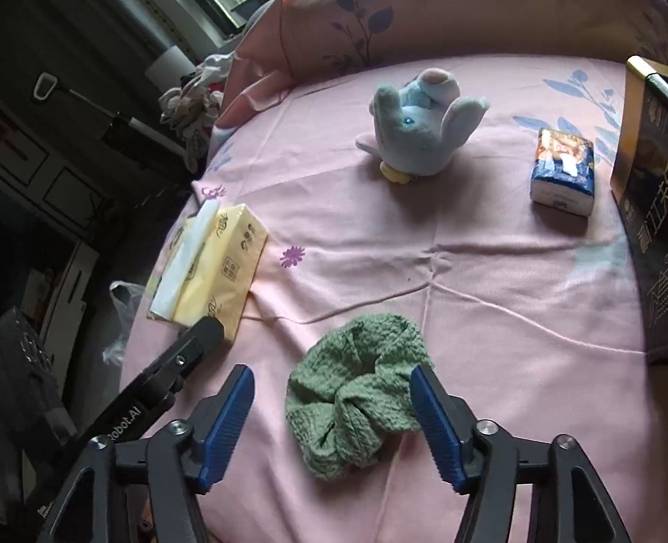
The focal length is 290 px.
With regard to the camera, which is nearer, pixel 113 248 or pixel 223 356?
pixel 223 356

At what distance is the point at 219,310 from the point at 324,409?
0.125 meters

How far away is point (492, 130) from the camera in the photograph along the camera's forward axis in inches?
9.22

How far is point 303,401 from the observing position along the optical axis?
6.68 inches

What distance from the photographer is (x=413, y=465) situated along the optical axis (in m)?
0.136

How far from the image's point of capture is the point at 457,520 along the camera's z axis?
106 mm

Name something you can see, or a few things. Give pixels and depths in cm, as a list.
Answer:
- pink sheet (503,310): 16.0 cm
- green knitted scrunchie (360,396): 14.5 cm

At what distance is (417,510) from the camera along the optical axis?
0.119m

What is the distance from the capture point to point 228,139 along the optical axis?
0.480 m

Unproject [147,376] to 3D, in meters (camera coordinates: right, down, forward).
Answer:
(-0.081, 0.044, 0.103)

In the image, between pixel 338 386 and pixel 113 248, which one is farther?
pixel 113 248

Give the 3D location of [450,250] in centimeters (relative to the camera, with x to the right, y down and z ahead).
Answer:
(8.2, -1.5, 19.7)

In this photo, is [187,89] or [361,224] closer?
[361,224]

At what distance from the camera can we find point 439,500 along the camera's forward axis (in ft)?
0.386

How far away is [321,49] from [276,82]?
109mm

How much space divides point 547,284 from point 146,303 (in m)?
0.446

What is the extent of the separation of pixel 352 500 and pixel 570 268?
0.202 meters

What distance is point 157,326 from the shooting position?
0.308m
